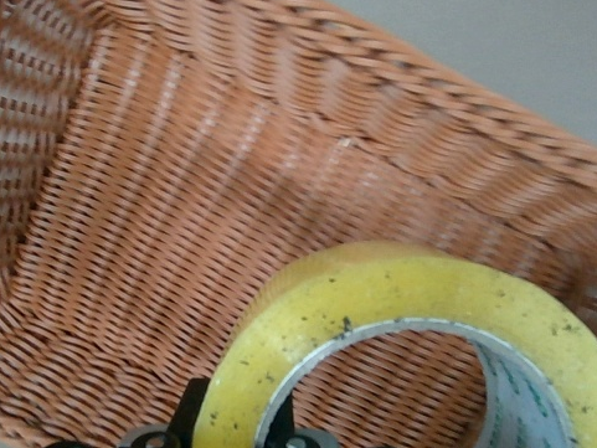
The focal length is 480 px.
Question: Out of the tape at (413, 314) and pixel (497, 232), which is closer in? Tell me briefly.
Answer: The nearer one is the tape at (413, 314).

Question: Could you tell me how far apart pixel (89, 264) and the tape at (413, 314) really are in millimetres? Tell me briefly.
Answer: Roughly 211 millimeters.

Question: Estimate the real-world distance between pixel (173, 205) and pixel (166, 113). Use millimetres. Tell me briefly.
Answer: Close to 48 millimeters.

Question: Give the depth of pixel (89, 264) relative to the camera. Use millimetres. Tell me briefly.
Answer: Roughly 265 millimeters from the viewpoint.

Question: How far do you reckon pixel (135, 149) is from pixel (497, 232) in millimetres? Tell me briefly.
Answer: approx 193 millimeters

Question: In this photo, does pixel (166, 113) lie less than 200 millimeters from the point the shot was taken from? Yes or no?
Answer: no

Question: how about pixel (82, 128), is it farther than 100 millimeters from the camera
Yes or no?
Answer: yes

Question: Pixel (135, 149) is less than 100 millimeters from camera, true? Yes or no?
Answer: no

